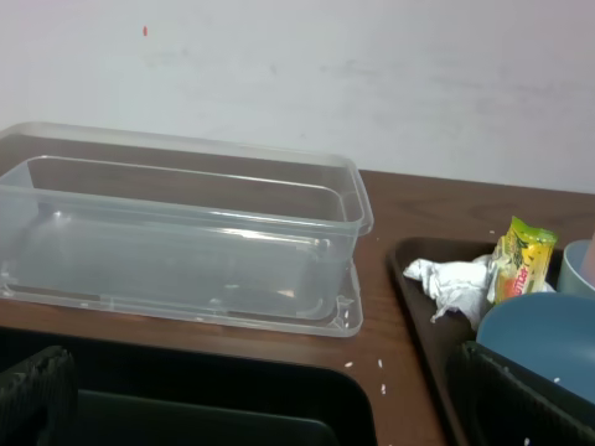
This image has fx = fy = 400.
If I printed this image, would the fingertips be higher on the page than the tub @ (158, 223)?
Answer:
No
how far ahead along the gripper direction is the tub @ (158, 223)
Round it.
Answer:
About 19 cm
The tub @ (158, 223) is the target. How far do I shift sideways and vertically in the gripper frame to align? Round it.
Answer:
7 cm left, then 5 cm down
